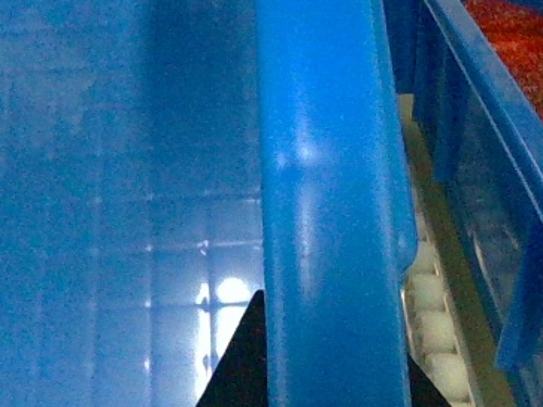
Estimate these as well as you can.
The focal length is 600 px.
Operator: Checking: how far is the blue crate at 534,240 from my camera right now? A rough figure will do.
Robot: It's 281 mm away.
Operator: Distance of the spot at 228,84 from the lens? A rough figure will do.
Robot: Estimated at 266 mm.
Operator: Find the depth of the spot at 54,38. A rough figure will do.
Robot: It's 265 mm away.
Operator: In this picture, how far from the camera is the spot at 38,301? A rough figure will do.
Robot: I'd say 226 mm.
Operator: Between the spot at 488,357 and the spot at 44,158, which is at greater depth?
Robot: The spot at 488,357 is farther.
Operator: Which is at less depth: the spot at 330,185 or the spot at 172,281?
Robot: The spot at 330,185, by the look of it.
